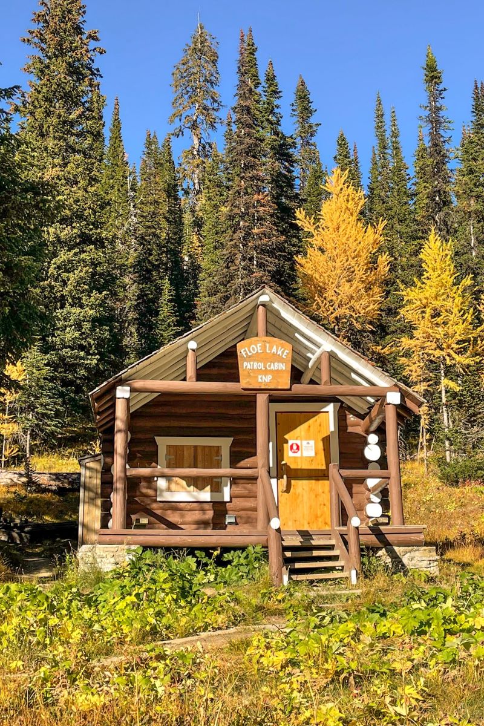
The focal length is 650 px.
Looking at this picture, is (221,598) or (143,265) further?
(143,265)

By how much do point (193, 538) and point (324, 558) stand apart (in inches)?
104

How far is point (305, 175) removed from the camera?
63.3 m

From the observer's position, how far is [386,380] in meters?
12.7

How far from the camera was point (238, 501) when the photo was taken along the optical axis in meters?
14.0

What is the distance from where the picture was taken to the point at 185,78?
2803 inches

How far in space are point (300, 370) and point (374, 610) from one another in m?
7.65

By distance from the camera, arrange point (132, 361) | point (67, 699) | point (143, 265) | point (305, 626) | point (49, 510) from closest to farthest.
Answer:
point (67, 699) < point (305, 626) < point (49, 510) < point (132, 361) < point (143, 265)

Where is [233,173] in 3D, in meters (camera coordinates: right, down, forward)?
(-0.44, -10.29, 35.44)

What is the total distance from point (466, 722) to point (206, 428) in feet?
31.9

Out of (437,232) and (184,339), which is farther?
(437,232)

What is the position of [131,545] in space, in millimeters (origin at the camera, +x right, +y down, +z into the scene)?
(-1850, 3056, 10945)

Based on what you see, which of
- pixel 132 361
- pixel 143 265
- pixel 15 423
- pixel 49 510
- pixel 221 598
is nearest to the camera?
pixel 221 598

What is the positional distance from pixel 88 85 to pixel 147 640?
110ft

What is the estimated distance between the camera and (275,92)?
4662 centimetres

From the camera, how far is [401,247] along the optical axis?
46.6 metres

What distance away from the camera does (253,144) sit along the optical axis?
35.5 m

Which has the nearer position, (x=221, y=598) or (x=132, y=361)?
(x=221, y=598)

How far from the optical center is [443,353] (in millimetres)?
31406

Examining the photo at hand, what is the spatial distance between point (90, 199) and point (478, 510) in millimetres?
21995

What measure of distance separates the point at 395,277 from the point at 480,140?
1433 centimetres

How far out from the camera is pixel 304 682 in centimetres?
552

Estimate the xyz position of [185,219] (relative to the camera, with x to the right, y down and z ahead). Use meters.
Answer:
(-6.42, -16.30, 74.12)
